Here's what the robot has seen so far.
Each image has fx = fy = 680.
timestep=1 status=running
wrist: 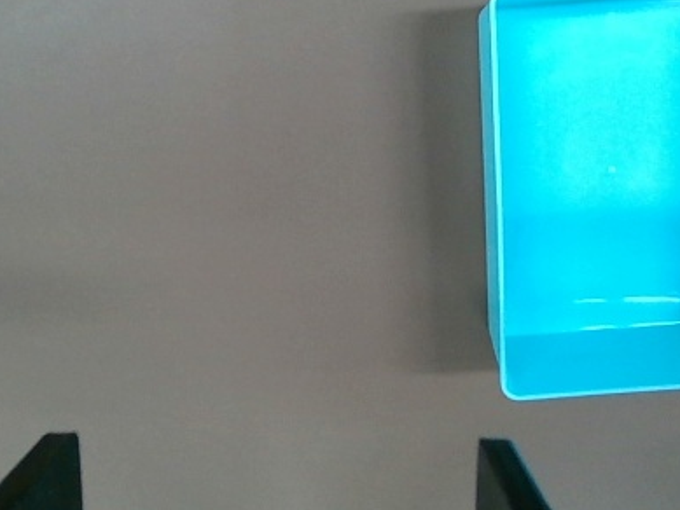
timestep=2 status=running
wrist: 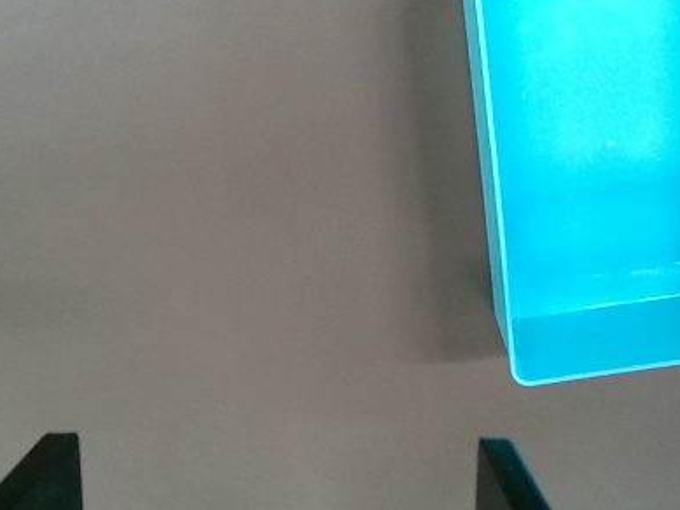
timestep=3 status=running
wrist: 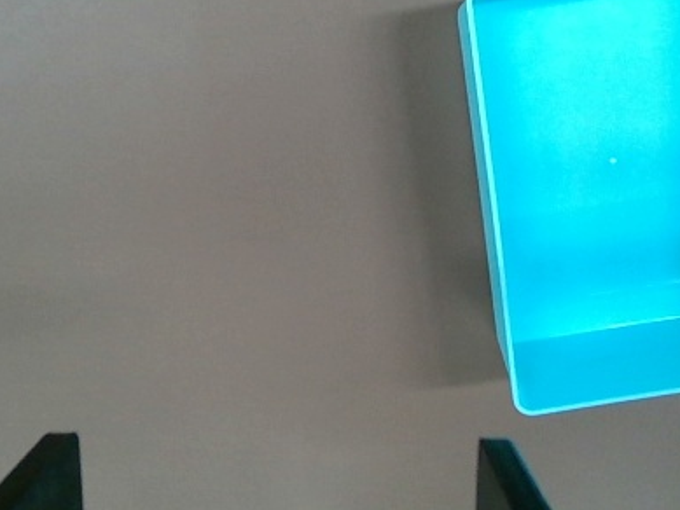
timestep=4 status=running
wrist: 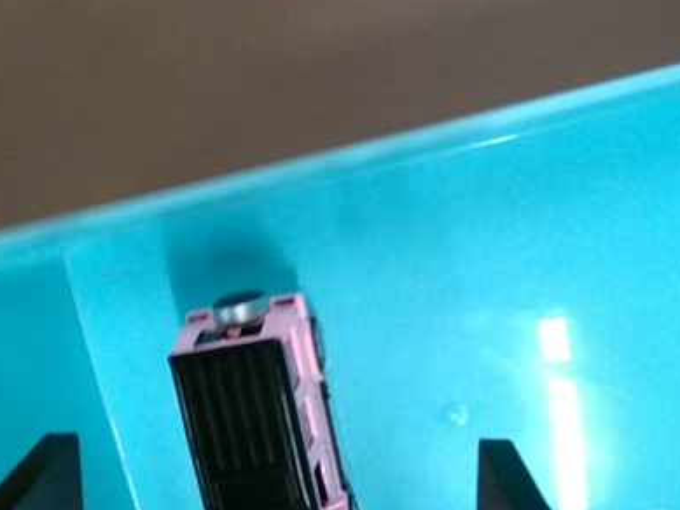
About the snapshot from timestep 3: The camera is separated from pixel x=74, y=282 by 23.3 in.
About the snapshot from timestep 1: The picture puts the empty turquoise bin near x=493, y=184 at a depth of 20.9 in.
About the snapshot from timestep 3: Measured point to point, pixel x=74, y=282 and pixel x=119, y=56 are 7.9 in apart.
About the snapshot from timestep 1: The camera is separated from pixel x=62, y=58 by 22.5 in.
